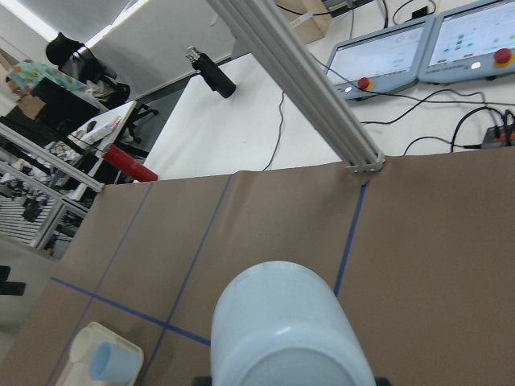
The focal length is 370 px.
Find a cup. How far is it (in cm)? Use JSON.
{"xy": [113, 363], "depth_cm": 76.3}
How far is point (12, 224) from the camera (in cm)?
224.3
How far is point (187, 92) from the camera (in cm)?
177.4
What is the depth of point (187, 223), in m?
0.999
